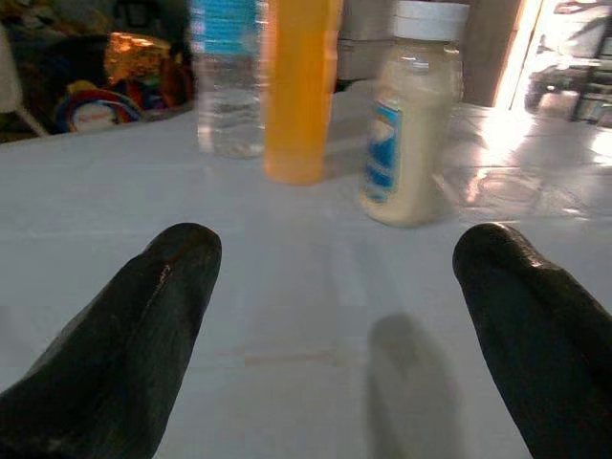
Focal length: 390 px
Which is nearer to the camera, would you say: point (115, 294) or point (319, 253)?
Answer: Point (115, 294), I think.
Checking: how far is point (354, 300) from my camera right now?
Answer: Estimated at 209 mm.
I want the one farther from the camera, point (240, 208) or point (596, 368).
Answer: It's point (240, 208).
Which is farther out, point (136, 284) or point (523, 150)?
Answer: That would be point (523, 150).
